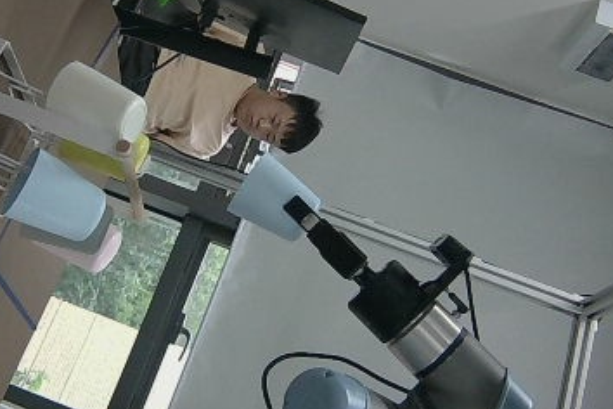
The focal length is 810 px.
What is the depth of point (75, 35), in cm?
103.9
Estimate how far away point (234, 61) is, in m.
1.31
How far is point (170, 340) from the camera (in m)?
2.80
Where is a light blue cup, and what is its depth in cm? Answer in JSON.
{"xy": [269, 184], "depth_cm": 92.5}
